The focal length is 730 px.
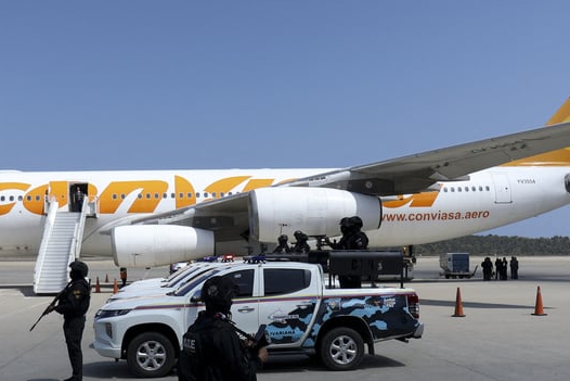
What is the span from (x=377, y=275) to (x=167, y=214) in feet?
46.0

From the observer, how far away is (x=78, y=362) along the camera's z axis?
9.22 m

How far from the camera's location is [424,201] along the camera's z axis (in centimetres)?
2701

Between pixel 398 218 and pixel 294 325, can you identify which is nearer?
pixel 294 325

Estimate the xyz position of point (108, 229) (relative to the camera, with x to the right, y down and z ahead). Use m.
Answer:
(-6.37, 1.42, 25.96)

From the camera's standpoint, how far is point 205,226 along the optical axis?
966 inches

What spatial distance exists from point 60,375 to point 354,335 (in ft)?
13.9

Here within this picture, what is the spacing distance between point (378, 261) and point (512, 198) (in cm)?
1770

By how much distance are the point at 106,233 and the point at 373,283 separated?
16.2 meters

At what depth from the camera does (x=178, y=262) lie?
22.3m

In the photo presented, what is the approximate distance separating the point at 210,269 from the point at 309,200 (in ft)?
30.4

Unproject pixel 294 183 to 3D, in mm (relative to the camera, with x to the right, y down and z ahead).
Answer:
(278, -190, 22475)

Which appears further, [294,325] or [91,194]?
[91,194]

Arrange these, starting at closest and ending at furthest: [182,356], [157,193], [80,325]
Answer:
[182,356], [80,325], [157,193]

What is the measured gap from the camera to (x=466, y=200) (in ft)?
89.7

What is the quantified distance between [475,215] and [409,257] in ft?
23.9

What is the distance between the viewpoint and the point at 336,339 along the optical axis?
33.9 ft

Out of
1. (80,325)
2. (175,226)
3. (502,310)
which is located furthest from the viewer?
(175,226)

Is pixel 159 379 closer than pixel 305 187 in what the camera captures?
Yes

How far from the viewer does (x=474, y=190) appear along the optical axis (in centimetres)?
2747

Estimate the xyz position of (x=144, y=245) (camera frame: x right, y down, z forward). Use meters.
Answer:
(-4.19, 1.66, 21.46)

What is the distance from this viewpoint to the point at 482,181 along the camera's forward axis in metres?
27.5

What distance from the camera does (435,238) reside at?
1122 inches
